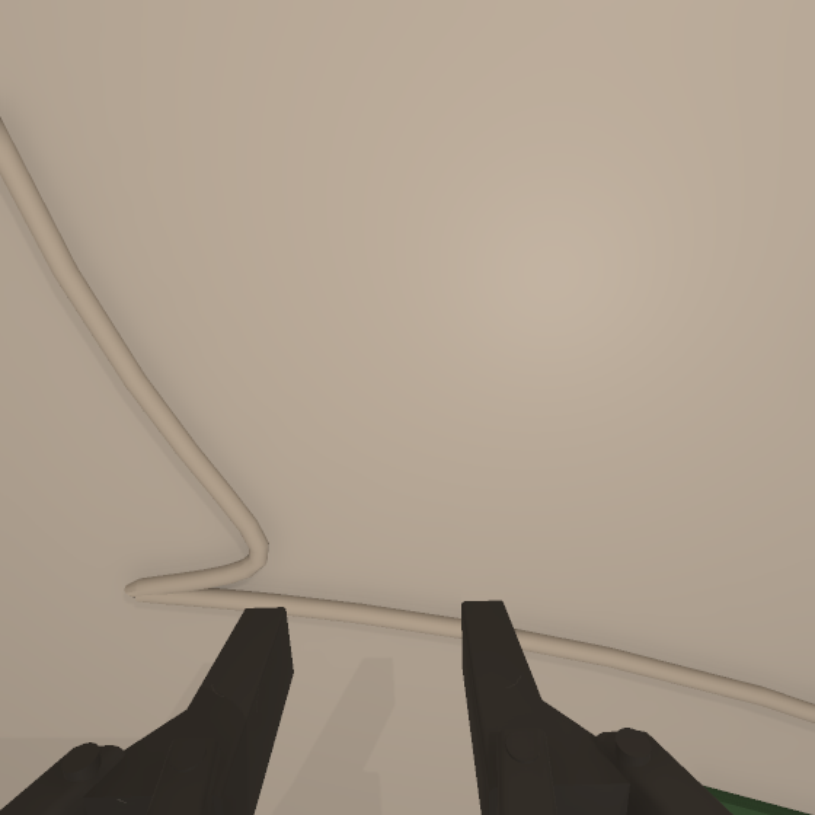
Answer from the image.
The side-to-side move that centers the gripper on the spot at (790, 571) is 118 mm to the right.
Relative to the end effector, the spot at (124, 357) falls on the left.
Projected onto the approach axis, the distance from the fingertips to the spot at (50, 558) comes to 41 mm.
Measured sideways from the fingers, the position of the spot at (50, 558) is 97 mm to the left.
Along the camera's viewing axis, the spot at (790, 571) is 149 mm out.
